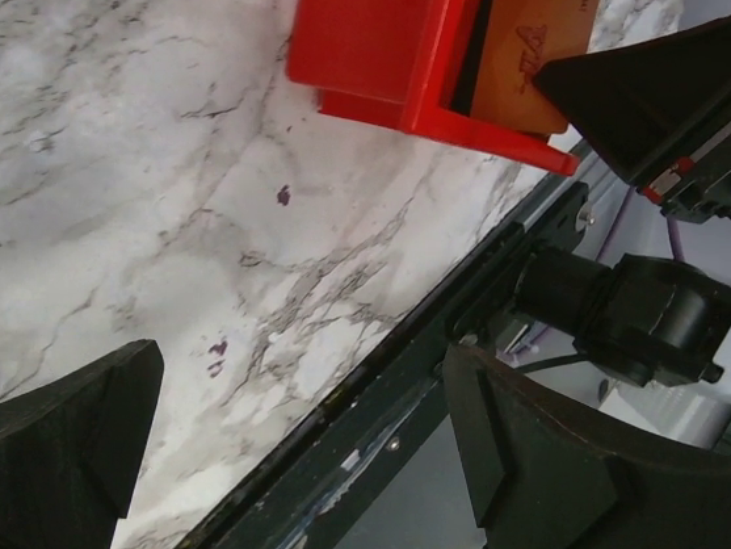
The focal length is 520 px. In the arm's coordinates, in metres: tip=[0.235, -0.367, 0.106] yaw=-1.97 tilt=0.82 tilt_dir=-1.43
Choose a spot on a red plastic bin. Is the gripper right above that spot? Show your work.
Red plastic bin: at (379, 38)
Where the gripper would land: (156, 258)
Offset right in the picture ≈ 0.064 m
Offset up in the picture ≈ 0.080 m
Picture right, in the arm's axes = (cos(yaw), sin(yaw)) = (cos(-1.97), sin(-1.97)) = (-0.389, -0.921)
Picture up, in the arm's axes = (-sin(yaw), cos(yaw)) = (0.921, -0.389)
Move = offset right × picture right + offset up × picture up = 0.064 × (-0.389, -0.921) + 0.080 × (0.921, -0.389) = (0.049, -0.090) m
Target = tip + move = (0.235, -0.367) + (0.049, -0.090) = (0.284, -0.457) m
Length of the move = √(0.049² + (-0.090)²) = 0.102 m
Lined up (within 0.02 m)? 0.102 ≥ 0.02, so no
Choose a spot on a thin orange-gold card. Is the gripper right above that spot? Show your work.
Thin orange-gold card: at (543, 13)
Where the gripper would land: (156, 258)
Offset right in the picture ≈ 0.185 m
Offset up in the picture ≈ 0.088 m
Picture right, in the arm's axes = (cos(yaw), sin(yaw)) = (cos(-1.97), sin(-1.97)) = (-0.389, -0.921)
Picture up, in the arm's axes = (-sin(yaw), cos(yaw)) = (0.921, -0.389)
Move = offset right × picture right + offset up × picture up = 0.185 × (-0.389, -0.921) + 0.088 × (0.921, -0.389) = (0.009, -0.205) m
Target = tip + move = (0.235, -0.367) + (0.009, -0.205) = (0.244, -0.572) m
Length of the move = √(0.009² + (-0.205)²) = 0.205 m
Lined up (within 0.02 m)? 0.205 ≥ 0.02, so no
